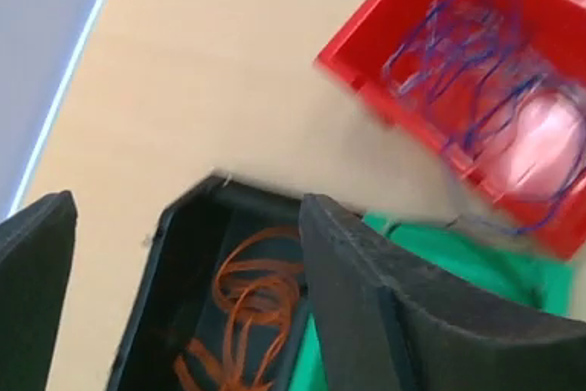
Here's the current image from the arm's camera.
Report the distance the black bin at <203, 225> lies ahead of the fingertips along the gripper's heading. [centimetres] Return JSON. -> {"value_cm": 14.5}
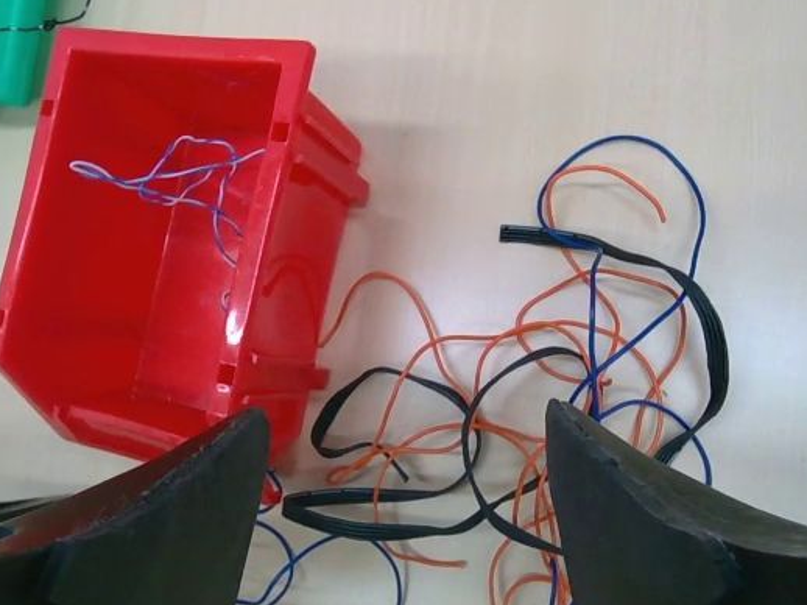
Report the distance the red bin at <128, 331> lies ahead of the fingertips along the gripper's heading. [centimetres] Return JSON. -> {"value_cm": 12.1}
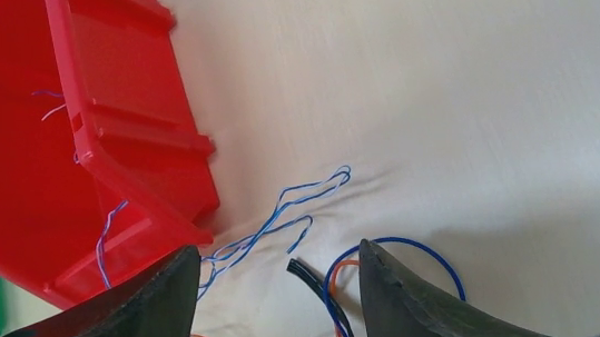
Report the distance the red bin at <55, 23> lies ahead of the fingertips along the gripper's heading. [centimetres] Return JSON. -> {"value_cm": 11.0}
